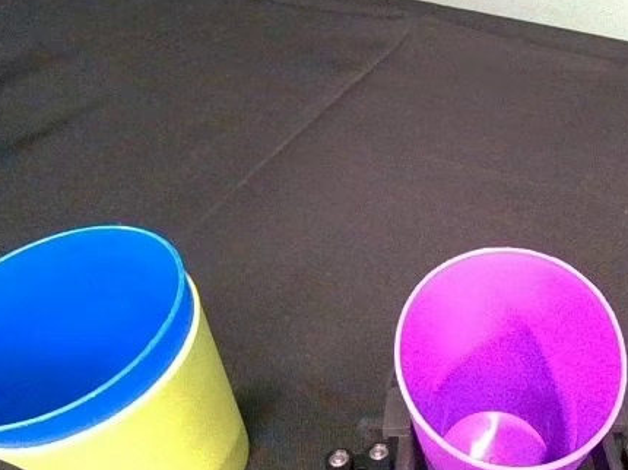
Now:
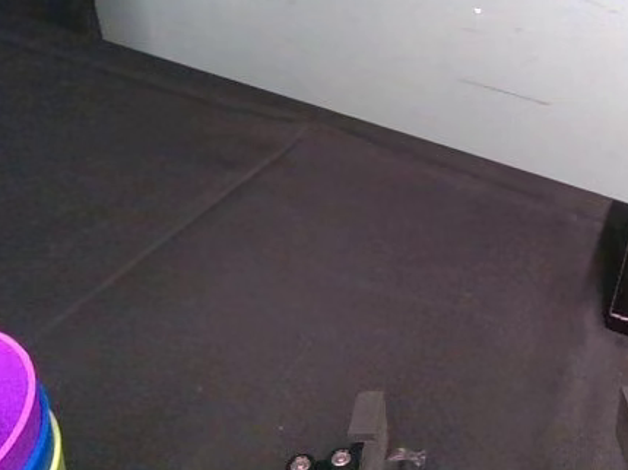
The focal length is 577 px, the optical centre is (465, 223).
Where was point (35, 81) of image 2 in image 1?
[165, 8]
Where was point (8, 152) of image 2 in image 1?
[150, 74]
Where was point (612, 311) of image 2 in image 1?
out of view
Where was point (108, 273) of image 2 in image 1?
[242, 174]
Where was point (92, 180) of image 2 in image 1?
[221, 92]
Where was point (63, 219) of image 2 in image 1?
[200, 129]
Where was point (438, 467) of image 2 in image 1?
hidden
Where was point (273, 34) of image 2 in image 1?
out of view
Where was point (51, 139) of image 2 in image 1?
[184, 59]
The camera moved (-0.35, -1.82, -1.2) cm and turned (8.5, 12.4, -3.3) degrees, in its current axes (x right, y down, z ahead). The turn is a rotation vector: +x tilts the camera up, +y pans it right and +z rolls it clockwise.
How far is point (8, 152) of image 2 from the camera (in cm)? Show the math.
In image 1: (150, 74)
Lens distortion: too large to triangulate
Depth by eye ≈ 38.5 cm
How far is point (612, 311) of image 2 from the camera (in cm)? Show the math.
In image 1: out of view, so can't triangulate
Depth by eye ≈ 33.3 cm
